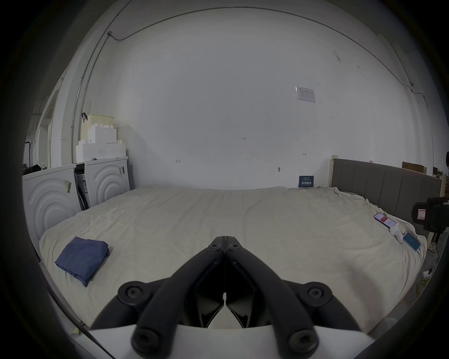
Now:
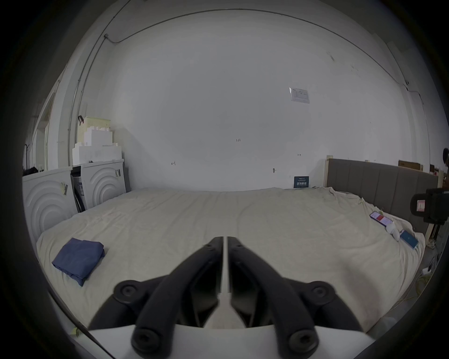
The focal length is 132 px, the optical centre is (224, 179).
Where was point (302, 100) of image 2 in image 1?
[307, 99]
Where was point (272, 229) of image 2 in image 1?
[278, 229]
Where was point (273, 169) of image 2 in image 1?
[278, 168]
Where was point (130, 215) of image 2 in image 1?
[134, 213]
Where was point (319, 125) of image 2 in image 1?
[325, 125]
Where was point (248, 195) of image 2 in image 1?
[253, 194]
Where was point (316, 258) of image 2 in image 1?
[322, 259]
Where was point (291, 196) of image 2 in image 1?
[296, 196]
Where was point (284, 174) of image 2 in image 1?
[290, 173]
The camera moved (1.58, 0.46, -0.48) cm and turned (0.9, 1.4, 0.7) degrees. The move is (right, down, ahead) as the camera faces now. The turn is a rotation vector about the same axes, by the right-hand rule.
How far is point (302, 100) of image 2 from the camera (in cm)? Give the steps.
In image 1: (307, 99)
Lens distortion: too large to triangulate
Depth by eye: about 105.5 cm
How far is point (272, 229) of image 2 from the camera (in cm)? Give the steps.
In image 1: (278, 229)
Lens distortion: too large to triangulate
Depth by eye: about 52.2 cm
